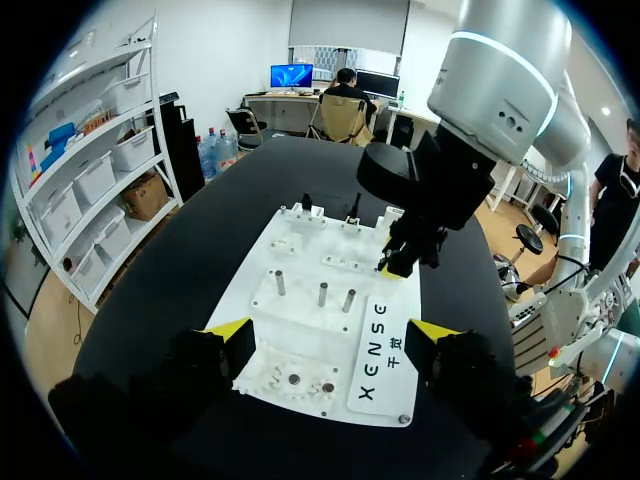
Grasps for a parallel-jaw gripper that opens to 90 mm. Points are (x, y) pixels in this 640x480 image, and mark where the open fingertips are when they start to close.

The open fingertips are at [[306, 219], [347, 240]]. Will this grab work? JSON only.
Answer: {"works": false, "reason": "finger_hits_object"}

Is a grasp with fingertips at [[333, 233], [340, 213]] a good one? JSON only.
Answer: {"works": false, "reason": "misses"}

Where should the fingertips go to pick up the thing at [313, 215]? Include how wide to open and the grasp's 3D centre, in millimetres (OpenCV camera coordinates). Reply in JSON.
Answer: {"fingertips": [[290, 207], [325, 223]], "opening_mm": 73, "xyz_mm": [-38, -51, 358]}

